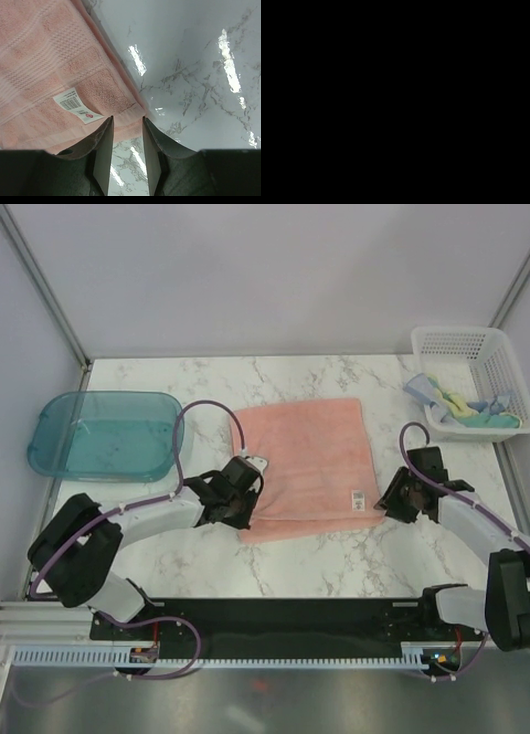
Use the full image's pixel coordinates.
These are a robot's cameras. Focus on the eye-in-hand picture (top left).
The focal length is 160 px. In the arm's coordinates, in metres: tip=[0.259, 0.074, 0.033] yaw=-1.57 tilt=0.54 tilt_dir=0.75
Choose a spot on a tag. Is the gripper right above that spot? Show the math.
Tag: pixel (78, 105)
Spot straight below the gripper: (133, 112)
Error right in the image ≈ -0.058 m
Error up in the image ≈ 0.002 m
Image right, in the arm's axes = (cos(yaw), sin(yaw)) = (cos(-1.57), sin(-1.57)) = (0.001, -1.000)
Image up, in the arm's axes = (-sin(yaw), cos(yaw)) = (1.000, 0.001)
Move = error right × image right + error up × image up = -0.058 × (0.001, -1.000) + 0.002 × (1.000, 0.001) = (0.002, 0.058) m
Target = tip + move = (0.259, 0.074) + (0.002, 0.058) = (0.261, 0.132) m
Distance to move = √(0.002² + 0.058²) = 0.058 m
Lined up (within 0.02 m)? 0.058 ≥ 0.02, so no
